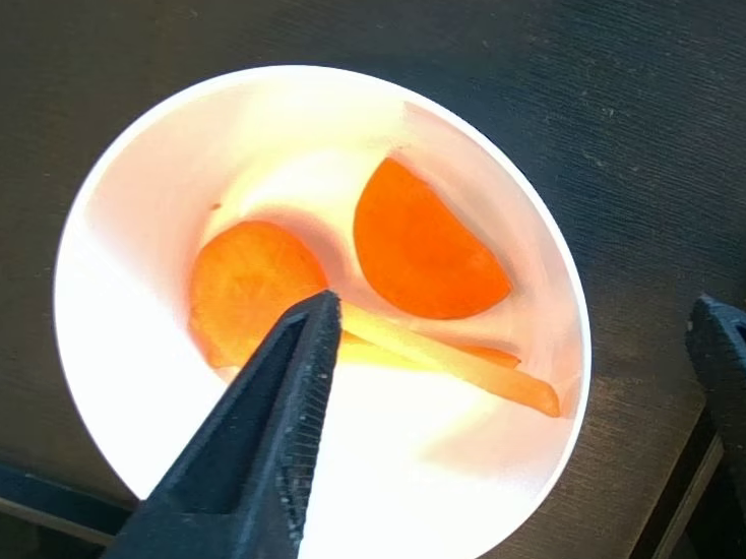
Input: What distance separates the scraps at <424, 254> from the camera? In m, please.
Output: About 0.179 m
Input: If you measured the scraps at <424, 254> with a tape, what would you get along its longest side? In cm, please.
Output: About 4.4 cm
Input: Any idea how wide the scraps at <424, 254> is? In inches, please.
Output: About 1.2 in
